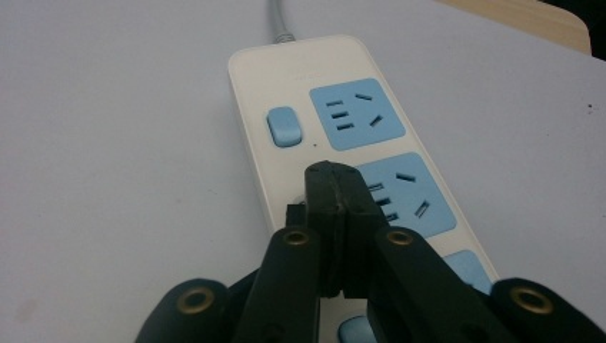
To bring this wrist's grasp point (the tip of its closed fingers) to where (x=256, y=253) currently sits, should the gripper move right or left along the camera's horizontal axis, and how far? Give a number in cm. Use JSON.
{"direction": "left", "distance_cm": 2.8}

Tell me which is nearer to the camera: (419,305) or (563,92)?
(419,305)

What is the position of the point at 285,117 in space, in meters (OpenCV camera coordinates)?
(-0.007, -0.022, 0.128)

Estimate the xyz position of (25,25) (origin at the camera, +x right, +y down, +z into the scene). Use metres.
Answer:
(-0.167, -0.088, 0.187)

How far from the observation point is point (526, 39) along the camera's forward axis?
0.730 ft

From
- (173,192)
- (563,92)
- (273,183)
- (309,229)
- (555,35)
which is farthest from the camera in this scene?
(555,35)

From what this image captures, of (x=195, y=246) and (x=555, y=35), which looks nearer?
(x=195, y=246)

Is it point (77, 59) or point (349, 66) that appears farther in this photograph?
point (77, 59)

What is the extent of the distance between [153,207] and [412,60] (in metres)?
0.175

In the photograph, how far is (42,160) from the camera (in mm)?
144

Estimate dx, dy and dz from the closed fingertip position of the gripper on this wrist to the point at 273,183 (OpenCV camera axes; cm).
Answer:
(-2.0, -0.2, 0.4)

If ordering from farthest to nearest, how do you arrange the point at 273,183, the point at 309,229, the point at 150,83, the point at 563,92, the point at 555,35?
1. the point at 555,35
2. the point at 563,92
3. the point at 150,83
4. the point at 273,183
5. the point at 309,229

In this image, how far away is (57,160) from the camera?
0.145m

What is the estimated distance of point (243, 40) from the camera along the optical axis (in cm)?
19.6

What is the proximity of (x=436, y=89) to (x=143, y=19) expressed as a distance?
0.191 metres

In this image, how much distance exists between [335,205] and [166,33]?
0.579 feet

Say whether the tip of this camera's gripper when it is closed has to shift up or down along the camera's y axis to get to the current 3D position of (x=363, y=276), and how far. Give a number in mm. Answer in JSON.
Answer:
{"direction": "down", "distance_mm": 19}

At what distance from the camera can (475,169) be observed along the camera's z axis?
0.163 meters

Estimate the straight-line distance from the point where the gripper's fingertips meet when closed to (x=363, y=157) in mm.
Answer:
23

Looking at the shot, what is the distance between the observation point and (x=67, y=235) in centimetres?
12.9

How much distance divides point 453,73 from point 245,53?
0.134 m

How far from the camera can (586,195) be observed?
161mm

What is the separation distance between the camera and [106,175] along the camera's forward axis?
0.471 ft

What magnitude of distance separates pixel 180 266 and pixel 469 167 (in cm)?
14.8

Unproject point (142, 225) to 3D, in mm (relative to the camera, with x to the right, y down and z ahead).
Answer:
(-69, 23, 134)

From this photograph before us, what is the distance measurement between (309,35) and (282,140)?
0.113m

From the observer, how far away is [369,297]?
0.075 m
